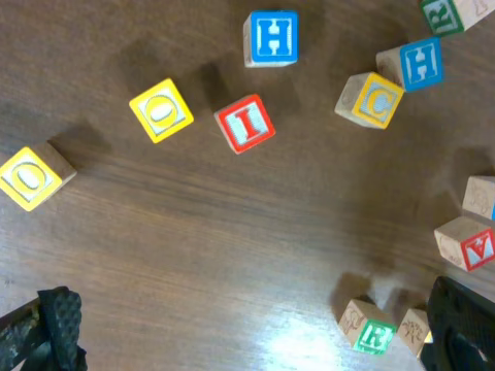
Treated as a south-up map, would the blue-lettered cube at (409, 65) lie to the south of the adjacent red-lettered cube at (244, 122)? yes
Would it be wrong to say the blue-lettered cube at (409, 65) is in the right half of the picture? no
Listing them right to left as the camera sees them, which should I name first, the wooden cube at (35, 173) or the blue-lettered cube at (409, 65)? the blue-lettered cube
Should a person facing the camera turn right to look at the wooden cube at (35, 173)? yes
